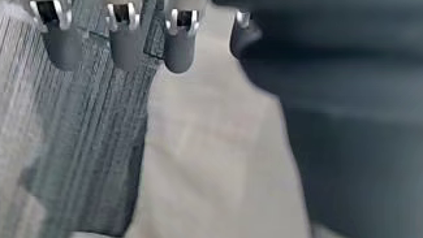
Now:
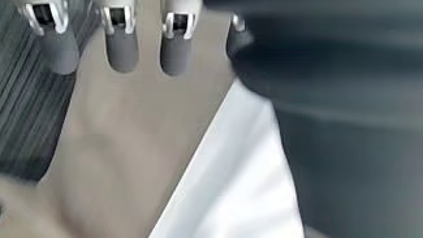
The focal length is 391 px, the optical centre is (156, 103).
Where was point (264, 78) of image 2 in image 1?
on the gripper
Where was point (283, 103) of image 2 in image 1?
on the gripper
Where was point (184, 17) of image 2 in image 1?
on the gripper
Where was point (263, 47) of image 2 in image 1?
on the gripper
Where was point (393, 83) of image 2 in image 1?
on the gripper
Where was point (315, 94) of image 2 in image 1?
on the gripper
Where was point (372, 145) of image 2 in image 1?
on the gripper
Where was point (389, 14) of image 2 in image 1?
on the gripper
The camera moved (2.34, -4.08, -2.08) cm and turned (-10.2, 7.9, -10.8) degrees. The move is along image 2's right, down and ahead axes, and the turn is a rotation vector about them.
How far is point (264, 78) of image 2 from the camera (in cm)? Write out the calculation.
In image 1: it moves with the camera, so can't triangulate
Depth by eye ~ 6.3 cm
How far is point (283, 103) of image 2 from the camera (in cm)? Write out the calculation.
In image 1: it moves with the camera, so can't triangulate
Depth by eye ~ 6.3 cm
